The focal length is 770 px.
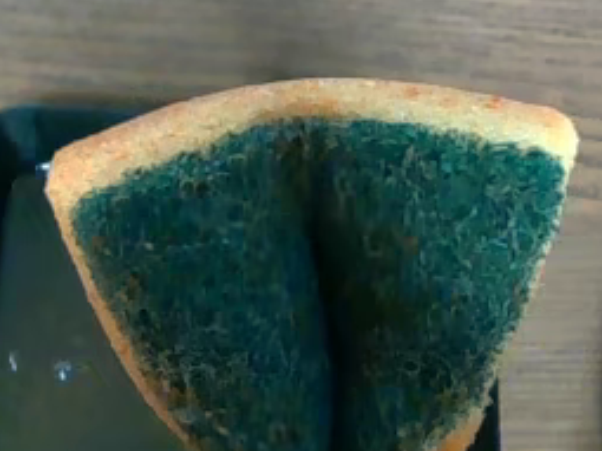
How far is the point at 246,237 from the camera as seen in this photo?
2.90 inches

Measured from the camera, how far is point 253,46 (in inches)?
12.77

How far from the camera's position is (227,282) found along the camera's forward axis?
0.07m

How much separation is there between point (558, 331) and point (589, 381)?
2.2 cm

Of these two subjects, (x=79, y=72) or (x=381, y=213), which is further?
(x=79, y=72)

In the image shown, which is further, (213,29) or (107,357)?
(213,29)

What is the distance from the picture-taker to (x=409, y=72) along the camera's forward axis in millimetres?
327

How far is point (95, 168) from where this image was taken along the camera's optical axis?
2.89 inches

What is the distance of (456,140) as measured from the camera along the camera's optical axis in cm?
7.4

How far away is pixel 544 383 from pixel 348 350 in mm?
241

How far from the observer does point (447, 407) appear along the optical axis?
7.8 centimetres

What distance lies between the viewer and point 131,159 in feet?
0.24

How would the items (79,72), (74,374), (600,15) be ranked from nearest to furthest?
(74,374), (79,72), (600,15)

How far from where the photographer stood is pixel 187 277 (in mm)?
73

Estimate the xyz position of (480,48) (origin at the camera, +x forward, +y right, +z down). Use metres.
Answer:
(0.333, 0.079, -0.078)

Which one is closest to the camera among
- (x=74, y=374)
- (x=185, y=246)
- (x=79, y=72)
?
(x=185, y=246)

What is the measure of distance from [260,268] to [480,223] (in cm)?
2.2

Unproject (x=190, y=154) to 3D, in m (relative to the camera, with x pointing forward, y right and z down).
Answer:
(0.072, -0.010, -0.007)

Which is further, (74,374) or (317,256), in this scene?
(74,374)

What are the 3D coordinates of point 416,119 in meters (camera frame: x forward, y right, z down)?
(0.075, 0.011, -0.010)

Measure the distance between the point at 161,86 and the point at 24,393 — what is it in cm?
13.0

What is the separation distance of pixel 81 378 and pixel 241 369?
8.76 inches
